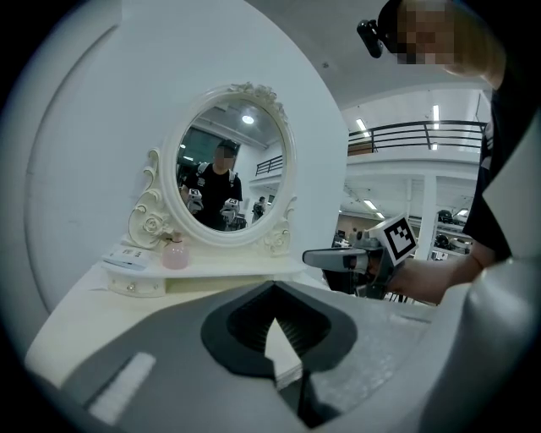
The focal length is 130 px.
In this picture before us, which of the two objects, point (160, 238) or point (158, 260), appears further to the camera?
point (160, 238)

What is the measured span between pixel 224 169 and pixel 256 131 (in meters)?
0.231

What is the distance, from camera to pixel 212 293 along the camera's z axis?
371 mm

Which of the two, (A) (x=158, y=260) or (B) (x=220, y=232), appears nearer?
(A) (x=158, y=260)

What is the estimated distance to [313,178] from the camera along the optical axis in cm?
72.4

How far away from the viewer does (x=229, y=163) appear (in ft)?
1.551

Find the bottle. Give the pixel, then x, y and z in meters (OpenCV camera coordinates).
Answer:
(175,253), at (-0.268, 0.101, 0.302)

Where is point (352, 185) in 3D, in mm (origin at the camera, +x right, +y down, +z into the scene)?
(2561, -1012, 3600)

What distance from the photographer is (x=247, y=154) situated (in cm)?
50.7

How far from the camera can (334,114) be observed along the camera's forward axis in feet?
2.682

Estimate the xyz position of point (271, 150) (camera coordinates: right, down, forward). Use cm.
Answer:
(0.2, -31.9, 56.2)

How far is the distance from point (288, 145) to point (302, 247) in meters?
0.568

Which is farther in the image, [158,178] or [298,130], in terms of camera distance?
[298,130]

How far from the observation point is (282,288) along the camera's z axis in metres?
0.095

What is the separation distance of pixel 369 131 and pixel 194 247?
421.1cm

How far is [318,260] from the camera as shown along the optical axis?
187 mm

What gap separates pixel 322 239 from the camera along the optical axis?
0.897 metres

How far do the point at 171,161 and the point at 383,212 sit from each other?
5.893m
